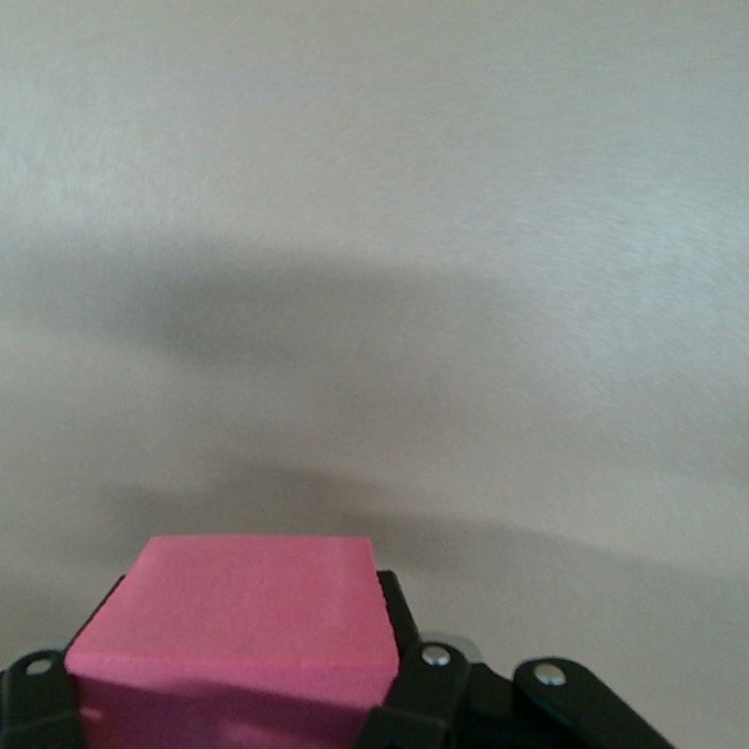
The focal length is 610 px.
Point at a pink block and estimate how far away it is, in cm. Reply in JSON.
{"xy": [233, 640], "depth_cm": 11.1}
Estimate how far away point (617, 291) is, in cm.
18.8
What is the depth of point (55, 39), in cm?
22.1
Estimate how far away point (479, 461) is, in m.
0.206
